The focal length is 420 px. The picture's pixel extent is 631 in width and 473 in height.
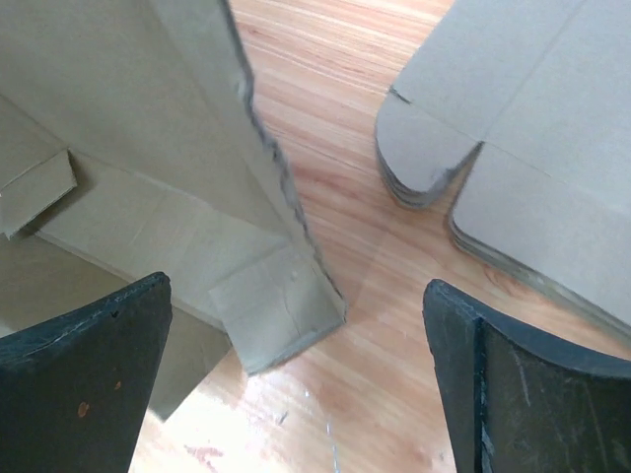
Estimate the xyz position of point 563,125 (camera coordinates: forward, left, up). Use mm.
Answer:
(221, -131, 58)

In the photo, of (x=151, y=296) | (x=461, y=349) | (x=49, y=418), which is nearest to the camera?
(x=49, y=418)

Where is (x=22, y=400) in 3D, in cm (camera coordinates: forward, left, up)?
(7.4, 5.2, -2.9)

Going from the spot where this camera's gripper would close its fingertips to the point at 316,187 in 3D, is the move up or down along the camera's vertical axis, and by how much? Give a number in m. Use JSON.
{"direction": "up", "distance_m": 0.046}

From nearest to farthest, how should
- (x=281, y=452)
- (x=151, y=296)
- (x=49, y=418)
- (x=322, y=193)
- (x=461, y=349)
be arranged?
(x=49, y=418), (x=461, y=349), (x=151, y=296), (x=281, y=452), (x=322, y=193)

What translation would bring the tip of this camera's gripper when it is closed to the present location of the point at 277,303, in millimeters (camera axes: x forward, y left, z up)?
(85, 14, -20)

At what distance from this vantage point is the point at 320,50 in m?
0.274

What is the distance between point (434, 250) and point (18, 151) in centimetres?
28.0

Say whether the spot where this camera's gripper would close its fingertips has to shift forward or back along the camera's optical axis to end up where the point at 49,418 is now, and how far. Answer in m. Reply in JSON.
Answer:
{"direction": "back", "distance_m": 0.068}

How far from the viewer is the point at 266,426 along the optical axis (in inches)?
8.69

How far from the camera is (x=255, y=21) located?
29.1 cm

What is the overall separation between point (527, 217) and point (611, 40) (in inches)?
4.62

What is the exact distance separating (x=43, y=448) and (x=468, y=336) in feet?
0.310

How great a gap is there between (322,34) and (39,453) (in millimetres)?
269

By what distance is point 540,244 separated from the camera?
0.637 ft

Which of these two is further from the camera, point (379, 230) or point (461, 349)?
point (379, 230)

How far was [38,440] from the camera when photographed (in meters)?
0.079

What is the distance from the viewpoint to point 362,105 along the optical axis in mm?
257

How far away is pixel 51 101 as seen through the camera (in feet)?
0.743

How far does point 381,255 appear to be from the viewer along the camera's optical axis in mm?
231

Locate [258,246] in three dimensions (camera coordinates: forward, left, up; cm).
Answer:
(24.7, 3.3, -0.6)

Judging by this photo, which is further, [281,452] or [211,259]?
[211,259]

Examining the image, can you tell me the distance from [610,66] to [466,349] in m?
0.207

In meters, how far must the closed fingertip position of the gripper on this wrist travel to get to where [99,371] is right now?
0.068

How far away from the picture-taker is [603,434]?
0.187 ft

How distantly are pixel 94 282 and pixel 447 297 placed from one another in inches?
8.50

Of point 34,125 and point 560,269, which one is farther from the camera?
point 34,125
